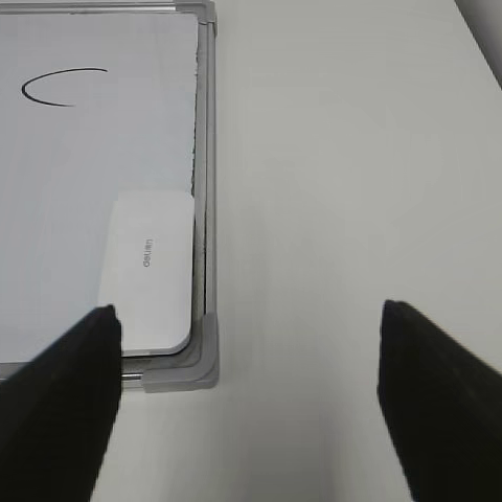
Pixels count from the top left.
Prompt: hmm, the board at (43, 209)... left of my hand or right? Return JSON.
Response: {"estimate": "left"}

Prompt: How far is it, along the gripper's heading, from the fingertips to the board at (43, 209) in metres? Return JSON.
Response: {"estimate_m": 0.291}

